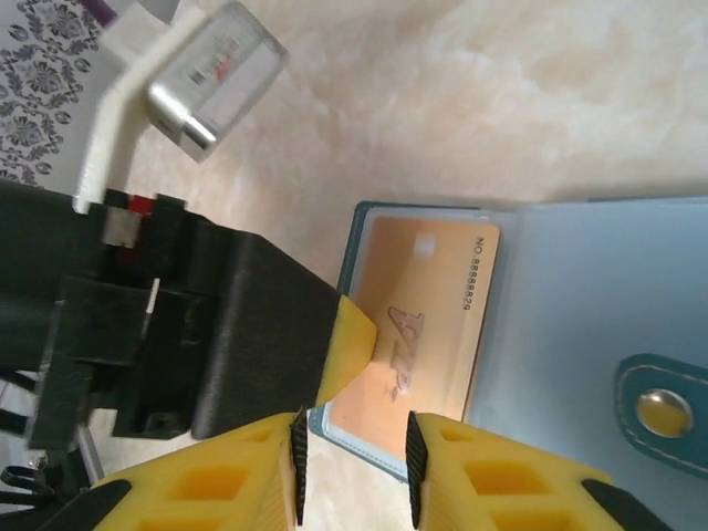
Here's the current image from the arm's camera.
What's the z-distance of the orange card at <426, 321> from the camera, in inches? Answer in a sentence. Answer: The orange card at <426, 321> appears at a camera distance of 6.1 inches.
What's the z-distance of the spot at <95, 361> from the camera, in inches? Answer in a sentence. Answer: The spot at <95, 361> appears at a camera distance of 4.2 inches.
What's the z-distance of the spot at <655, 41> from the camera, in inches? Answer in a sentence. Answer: The spot at <655, 41> appears at a camera distance of 5.4 inches.
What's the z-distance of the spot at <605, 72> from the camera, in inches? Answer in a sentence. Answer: The spot at <605, 72> appears at a camera distance of 5.7 inches.
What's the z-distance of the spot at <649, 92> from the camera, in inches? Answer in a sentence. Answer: The spot at <649, 92> appears at a camera distance of 5.3 inches.
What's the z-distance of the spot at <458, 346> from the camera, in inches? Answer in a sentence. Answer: The spot at <458, 346> appears at a camera distance of 5.8 inches.
